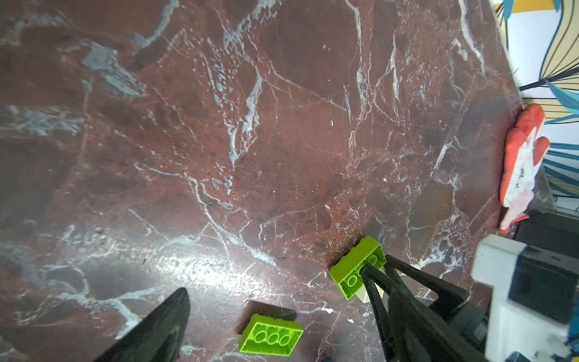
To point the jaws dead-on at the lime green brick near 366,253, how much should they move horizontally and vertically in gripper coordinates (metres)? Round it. Right 0.09 m, down 0.08 m.
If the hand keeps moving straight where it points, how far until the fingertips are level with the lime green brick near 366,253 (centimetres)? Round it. Approx. 11 cm.
